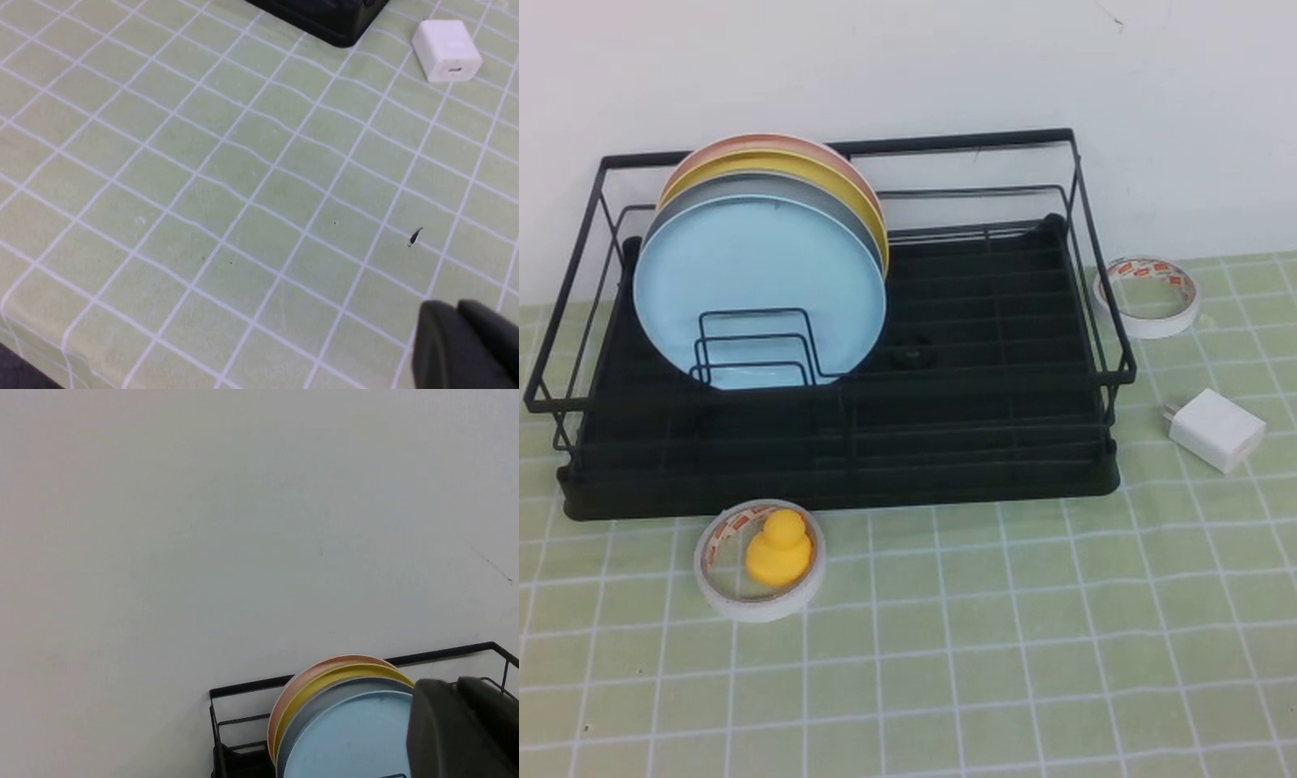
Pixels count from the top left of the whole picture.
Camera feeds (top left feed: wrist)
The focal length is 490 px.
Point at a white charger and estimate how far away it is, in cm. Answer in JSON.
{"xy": [446, 49], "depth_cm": 46.1}
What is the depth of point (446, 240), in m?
0.38
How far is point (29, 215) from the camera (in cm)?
34.9
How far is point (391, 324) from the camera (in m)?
0.34
